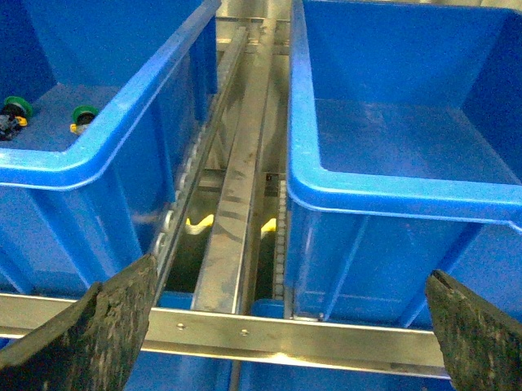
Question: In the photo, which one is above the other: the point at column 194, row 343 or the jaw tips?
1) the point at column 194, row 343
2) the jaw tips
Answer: 2) the jaw tips

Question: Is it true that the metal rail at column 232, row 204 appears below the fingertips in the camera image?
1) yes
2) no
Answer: 2) no

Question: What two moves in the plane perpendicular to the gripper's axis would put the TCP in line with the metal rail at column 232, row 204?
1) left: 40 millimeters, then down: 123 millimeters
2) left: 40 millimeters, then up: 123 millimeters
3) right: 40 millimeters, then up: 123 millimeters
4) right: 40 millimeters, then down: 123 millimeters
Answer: 1) left: 40 millimeters, then down: 123 millimeters

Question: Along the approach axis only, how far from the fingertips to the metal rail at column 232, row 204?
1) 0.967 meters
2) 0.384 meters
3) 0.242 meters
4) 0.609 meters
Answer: 3) 0.242 meters

